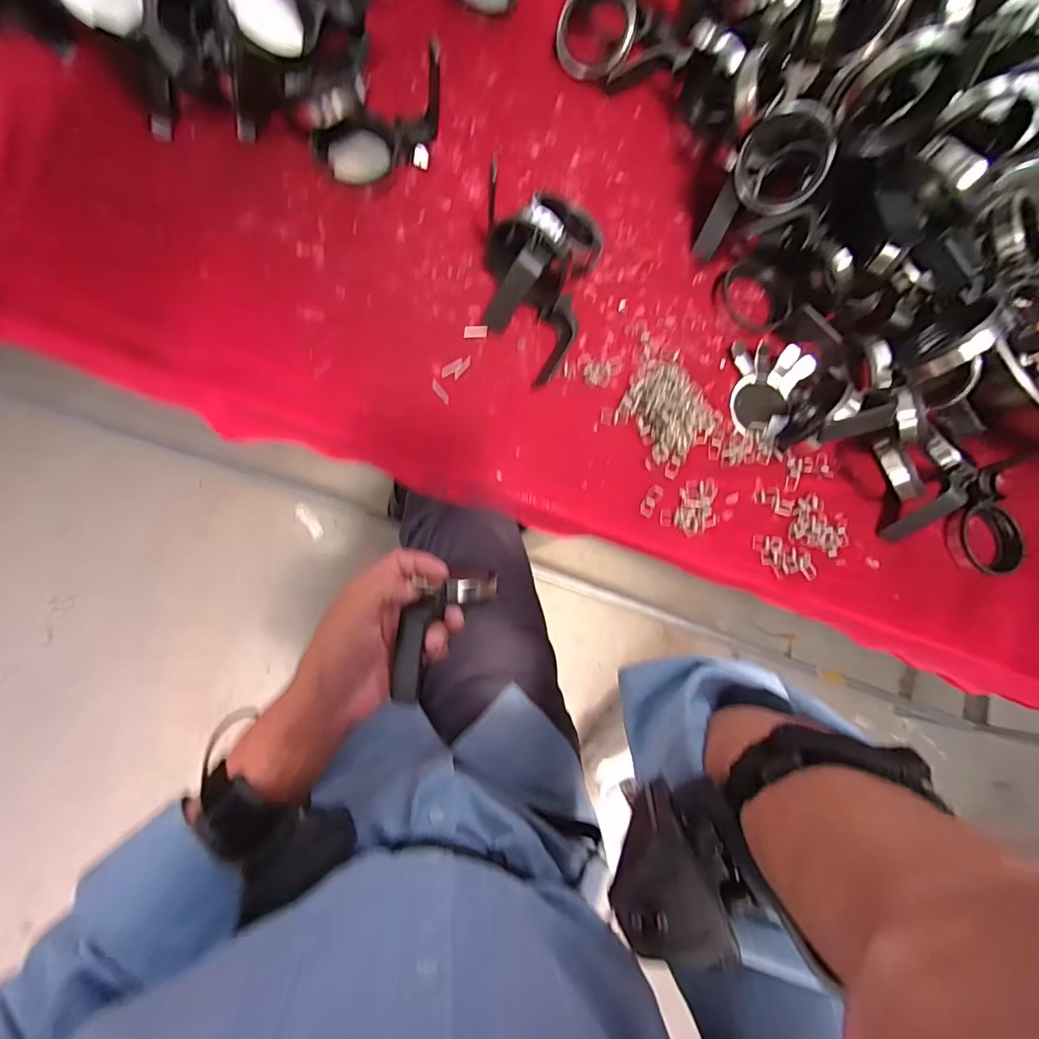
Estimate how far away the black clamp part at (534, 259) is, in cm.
40.7
